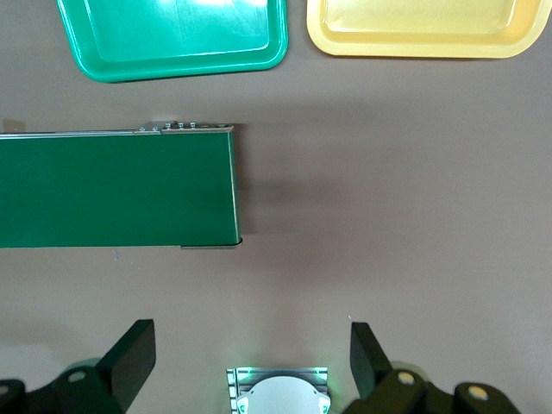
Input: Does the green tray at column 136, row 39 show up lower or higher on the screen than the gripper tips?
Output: higher
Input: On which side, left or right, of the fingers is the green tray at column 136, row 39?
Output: left
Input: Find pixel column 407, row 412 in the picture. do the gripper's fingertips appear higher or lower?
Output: higher
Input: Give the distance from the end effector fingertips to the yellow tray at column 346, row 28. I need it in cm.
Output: ~36.7 centimeters
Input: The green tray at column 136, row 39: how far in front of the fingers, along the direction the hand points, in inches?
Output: ~10.5 inches
